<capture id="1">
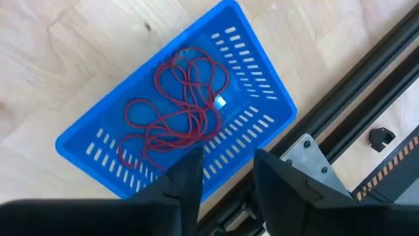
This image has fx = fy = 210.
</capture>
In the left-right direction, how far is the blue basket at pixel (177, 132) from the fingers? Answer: 4.4 centimeters to the left
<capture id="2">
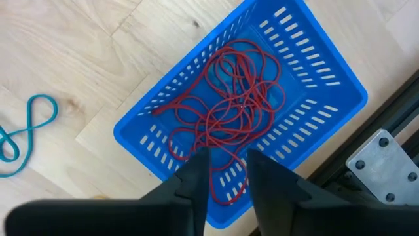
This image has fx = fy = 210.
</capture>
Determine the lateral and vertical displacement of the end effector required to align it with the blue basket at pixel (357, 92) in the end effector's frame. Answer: 9.6 centimeters to the right, 2.0 centimeters up
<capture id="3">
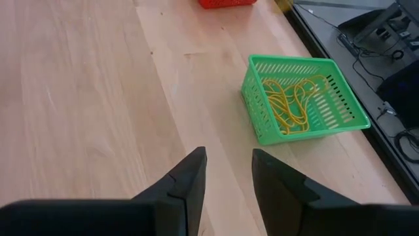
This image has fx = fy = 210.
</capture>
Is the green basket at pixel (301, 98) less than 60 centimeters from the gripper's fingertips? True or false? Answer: true
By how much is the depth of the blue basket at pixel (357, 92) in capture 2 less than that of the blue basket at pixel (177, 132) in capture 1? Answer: 5.9 centimeters
